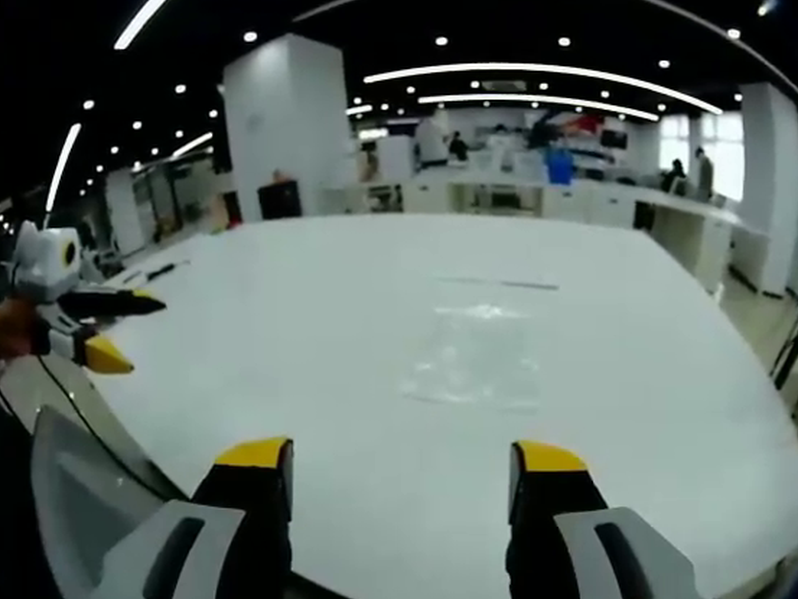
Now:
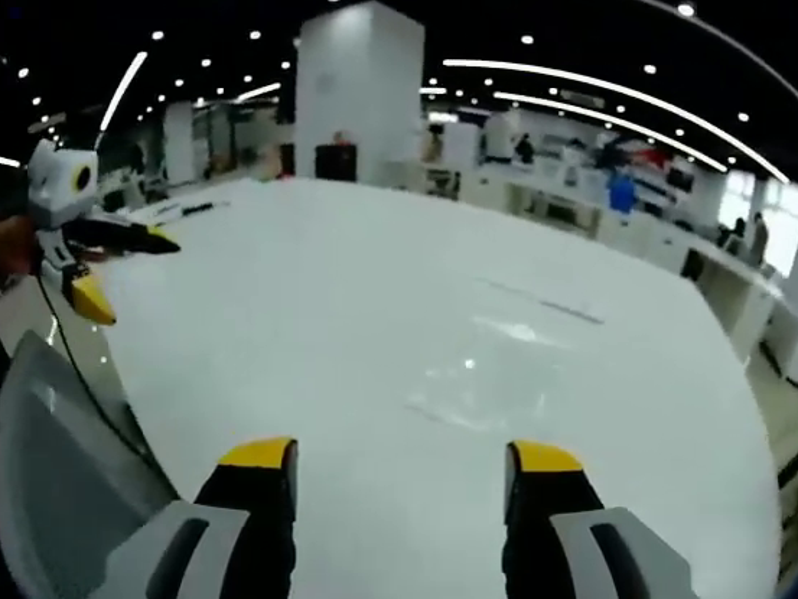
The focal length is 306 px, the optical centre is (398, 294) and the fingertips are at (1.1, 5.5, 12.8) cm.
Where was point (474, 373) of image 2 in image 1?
[454, 356]
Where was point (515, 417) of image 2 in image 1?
[501, 384]
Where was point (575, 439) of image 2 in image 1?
[565, 397]
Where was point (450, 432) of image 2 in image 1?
[442, 409]
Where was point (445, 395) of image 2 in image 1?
[429, 379]
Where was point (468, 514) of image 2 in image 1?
[470, 485]
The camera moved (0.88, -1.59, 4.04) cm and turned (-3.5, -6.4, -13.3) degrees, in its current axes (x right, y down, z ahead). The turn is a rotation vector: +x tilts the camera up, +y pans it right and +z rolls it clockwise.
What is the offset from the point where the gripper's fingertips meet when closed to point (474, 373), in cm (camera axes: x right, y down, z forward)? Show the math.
Match in image 1: (454, 356)
Lens distortion: small
Without the rotation = (454, 356) rotated by (3.5, 6.4, 13.3) degrees = (475, 353)
Parallax in y = 353 - 373 = -20 px
Pixels from centre = 353 - 294 = 59 px
Depth = (focal length * move down - pixels from centre * move ahead) / parallax = (306 * (-1.59) - 59 * 4.04) / (-20) = (-486.54 - 238.36) / (-20) = -724.9 / (-20) = 36.2 cm
Right of the camera ≈ 9.3 cm
Down from the camera ≈ 9.8 cm
From the fingertips = (right, down, depth) - fingertips = (9.3, 9.8, 36.2) - (1.1, 5.5, 12.8) = (8.2, 4.3, 23.4) cm
Would the fingertips close on that exact spot? no
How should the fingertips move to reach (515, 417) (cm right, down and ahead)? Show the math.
Match in image 1: (501, 384)
Lens distortion: too large to triangulate
Depth ≈ 29.9 cm
Right of the camera ≈ 12.9 cm
Down from the camera ≈ 13.6 cm
From the fingertips = (right, down, depth) - fingertips = (12.9, 13.6, 29.9) - (1.1, 5.5, 12.8) = (11.8, 8.1, 17.1) cm
Would the fingertips close on that exact spot? no
